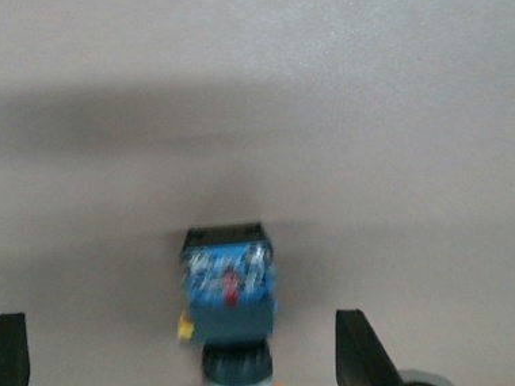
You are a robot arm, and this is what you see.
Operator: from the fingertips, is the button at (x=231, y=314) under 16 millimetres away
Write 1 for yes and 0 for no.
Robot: 0
